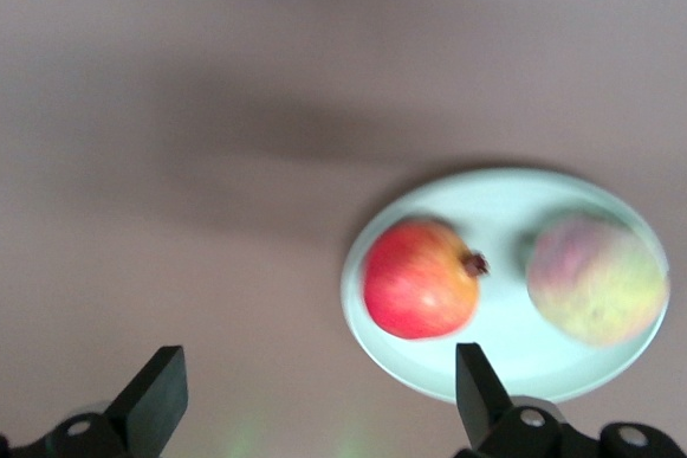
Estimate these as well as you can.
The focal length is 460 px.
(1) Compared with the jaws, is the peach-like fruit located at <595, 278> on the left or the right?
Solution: right
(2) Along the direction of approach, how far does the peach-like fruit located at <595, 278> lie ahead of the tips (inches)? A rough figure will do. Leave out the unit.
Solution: 4
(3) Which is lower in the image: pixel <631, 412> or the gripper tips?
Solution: pixel <631, 412>
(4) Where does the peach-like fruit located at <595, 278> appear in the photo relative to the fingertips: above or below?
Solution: above
